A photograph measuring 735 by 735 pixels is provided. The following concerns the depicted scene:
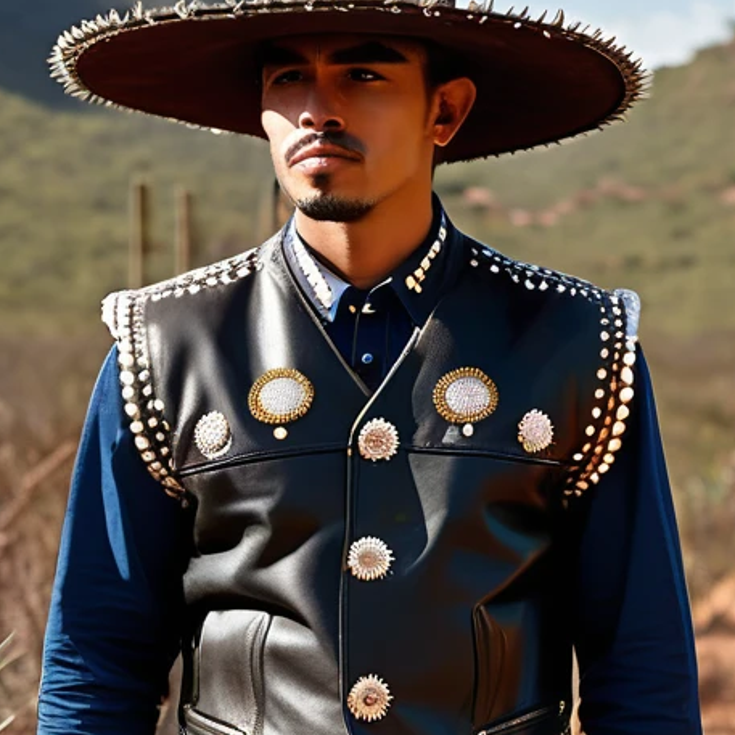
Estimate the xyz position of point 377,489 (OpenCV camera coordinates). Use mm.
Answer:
(13, 165, 2196)

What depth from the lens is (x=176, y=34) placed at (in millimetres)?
2440

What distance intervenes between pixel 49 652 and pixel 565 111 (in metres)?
1.19

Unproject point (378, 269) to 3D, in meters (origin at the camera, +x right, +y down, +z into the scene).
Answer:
(0.02, -0.14, 2.38)

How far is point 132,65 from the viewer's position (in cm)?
259

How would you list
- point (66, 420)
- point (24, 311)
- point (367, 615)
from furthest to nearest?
point (24, 311)
point (66, 420)
point (367, 615)

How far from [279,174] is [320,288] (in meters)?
0.17

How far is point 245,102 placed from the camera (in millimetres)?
2727

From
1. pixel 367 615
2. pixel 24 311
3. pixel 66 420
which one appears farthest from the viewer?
pixel 24 311

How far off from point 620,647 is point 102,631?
0.73 m

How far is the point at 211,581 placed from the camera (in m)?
2.25

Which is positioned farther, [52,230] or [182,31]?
[52,230]

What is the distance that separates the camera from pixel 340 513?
2.19 metres

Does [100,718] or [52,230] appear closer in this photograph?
[100,718]

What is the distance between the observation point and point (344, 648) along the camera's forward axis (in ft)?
6.99

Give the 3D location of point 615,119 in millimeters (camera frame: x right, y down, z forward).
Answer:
(405, -405, 2690)

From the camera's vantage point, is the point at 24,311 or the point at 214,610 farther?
the point at 24,311

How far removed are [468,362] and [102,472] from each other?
0.54 m

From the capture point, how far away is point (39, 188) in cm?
3905

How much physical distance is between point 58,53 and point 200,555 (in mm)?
794

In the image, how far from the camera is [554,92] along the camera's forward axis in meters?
2.62

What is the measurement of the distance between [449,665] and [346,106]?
0.77m

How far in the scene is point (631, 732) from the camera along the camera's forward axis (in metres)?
2.24
